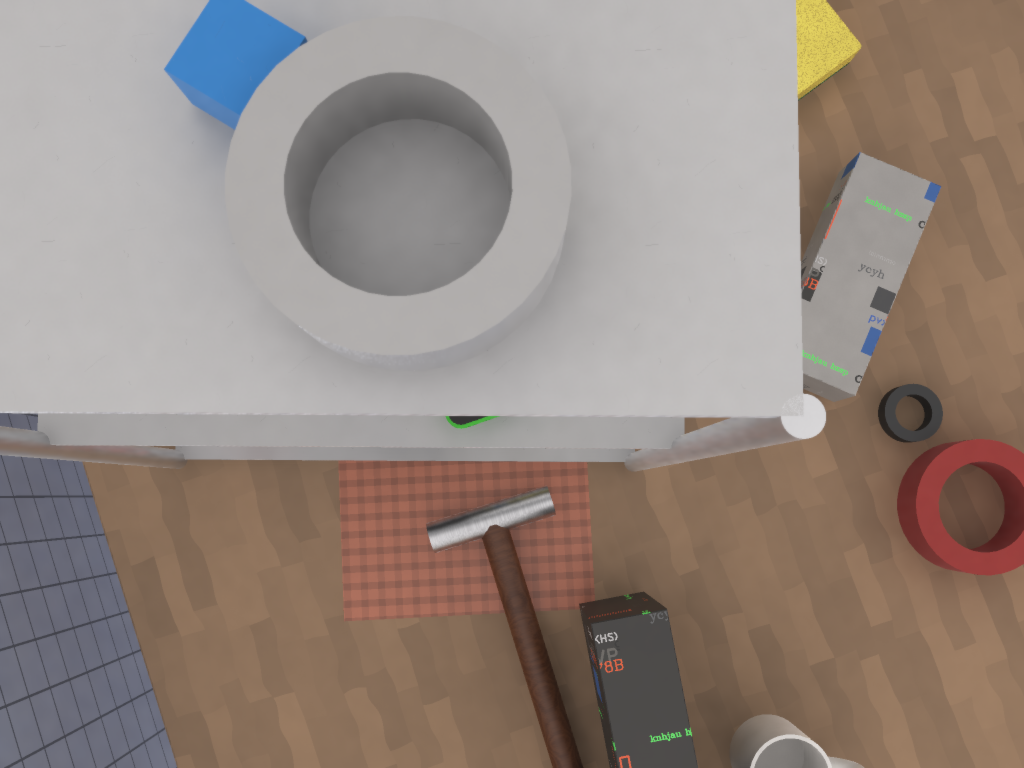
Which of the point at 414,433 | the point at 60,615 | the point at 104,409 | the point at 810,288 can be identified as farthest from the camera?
the point at 60,615

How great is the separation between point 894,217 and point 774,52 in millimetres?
580

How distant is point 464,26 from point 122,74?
0.429ft

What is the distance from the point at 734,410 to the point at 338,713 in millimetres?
677

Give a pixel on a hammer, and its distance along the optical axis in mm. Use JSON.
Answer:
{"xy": [517, 603], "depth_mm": 978}

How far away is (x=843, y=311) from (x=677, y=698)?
13.84 inches

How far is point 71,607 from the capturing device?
4.349ft

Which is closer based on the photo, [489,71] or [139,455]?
[489,71]

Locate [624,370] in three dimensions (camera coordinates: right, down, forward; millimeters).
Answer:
(41, -5, 423)

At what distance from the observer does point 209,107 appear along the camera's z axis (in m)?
0.417

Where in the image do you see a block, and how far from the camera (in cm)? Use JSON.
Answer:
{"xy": [229, 57], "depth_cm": 39.8}

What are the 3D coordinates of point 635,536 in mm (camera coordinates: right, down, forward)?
(109, 134, 1009)

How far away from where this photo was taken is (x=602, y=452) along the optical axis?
1007 mm

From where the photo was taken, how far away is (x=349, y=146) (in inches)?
16.99

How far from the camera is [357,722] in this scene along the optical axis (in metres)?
0.994

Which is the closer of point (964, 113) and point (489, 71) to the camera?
point (489, 71)

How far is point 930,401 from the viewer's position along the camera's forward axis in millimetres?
1001

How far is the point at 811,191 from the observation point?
103.9 centimetres

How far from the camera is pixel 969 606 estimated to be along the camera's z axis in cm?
100.3
